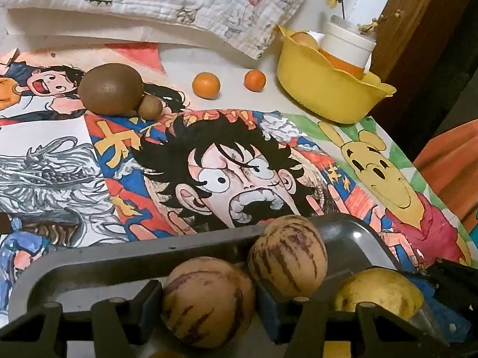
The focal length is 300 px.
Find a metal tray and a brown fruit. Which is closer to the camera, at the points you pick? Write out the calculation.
Metal tray: at (78, 277), depth: about 16.3 cm
Brown fruit: at (209, 297), depth: about 13.3 cm
Depths: 13.3 < 16.3
Closer: brown fruit
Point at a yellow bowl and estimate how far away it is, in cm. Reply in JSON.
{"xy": [324, 90], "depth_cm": 40.0}
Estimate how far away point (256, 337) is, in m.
0.18
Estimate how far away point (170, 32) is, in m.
0.38
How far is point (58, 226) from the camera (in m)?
0.18
